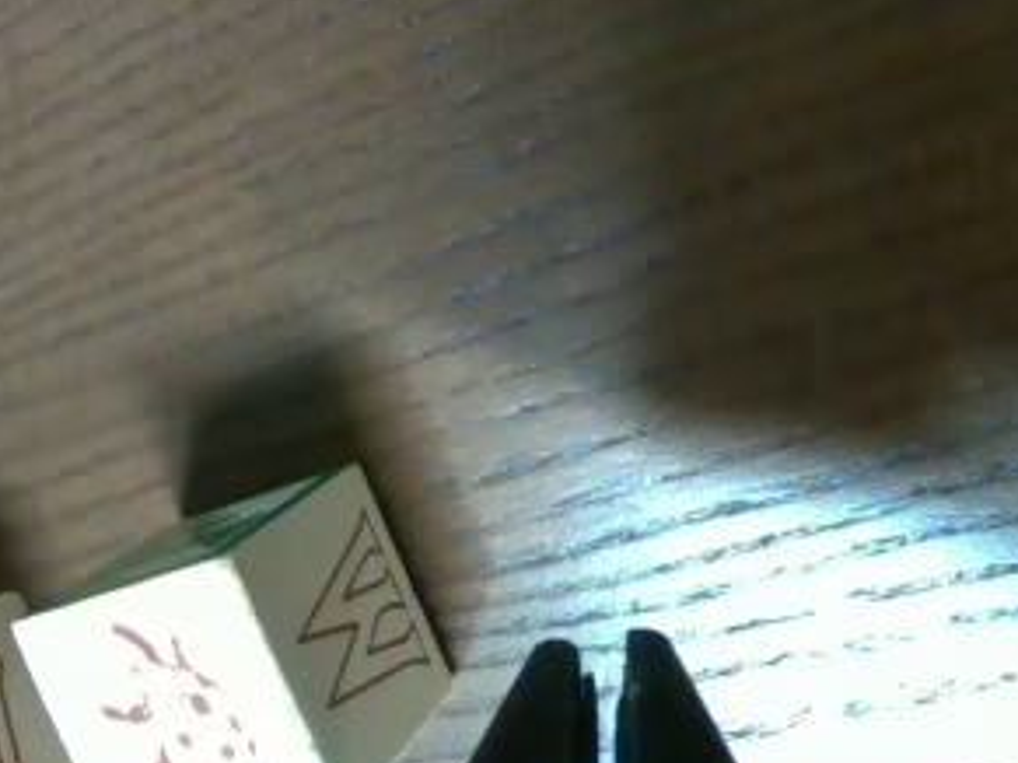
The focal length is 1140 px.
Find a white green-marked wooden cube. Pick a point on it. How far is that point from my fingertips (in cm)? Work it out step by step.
Where the fingertips would meet: at (578, 734), depth ≈ 9.5 cm
White green-marked wooden cube: at (236, 659), depth ≈ 11.0 cm
Ahead = object depth − fingertip depth = 11.0 − 9.5 = 1.5 cm
Right of the fingertips ≈ -3.3 cm
Down from the fingertips ≈ -0.2 cm
Straight-line distance = √(ahead² + right² + down²) = √(1.5² + (-3.3)² + (-0.2)²) = 3.6 cm
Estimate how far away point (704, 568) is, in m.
0.13
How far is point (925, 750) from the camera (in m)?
0.12
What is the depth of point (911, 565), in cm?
11.8
